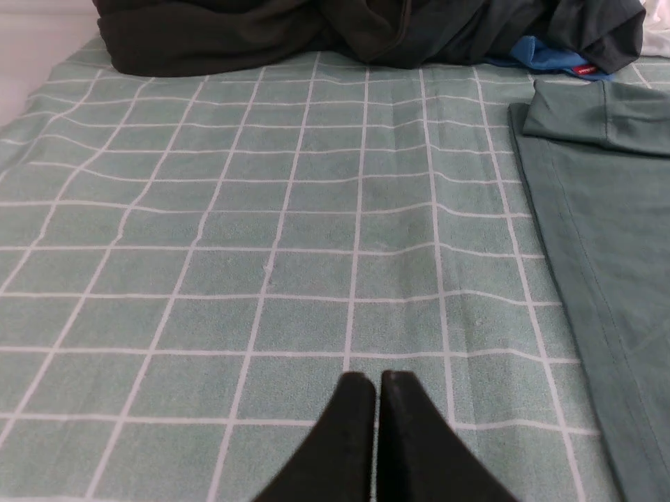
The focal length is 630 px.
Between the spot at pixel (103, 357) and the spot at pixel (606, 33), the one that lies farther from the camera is the spot at pixel (606, 33).
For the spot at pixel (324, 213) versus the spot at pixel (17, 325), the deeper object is the spot at pixel (324, 213).
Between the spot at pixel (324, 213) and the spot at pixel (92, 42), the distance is 391 mm.
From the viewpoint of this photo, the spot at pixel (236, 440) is 271 mm away.
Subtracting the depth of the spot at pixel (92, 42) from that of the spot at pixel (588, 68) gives -104 mm.
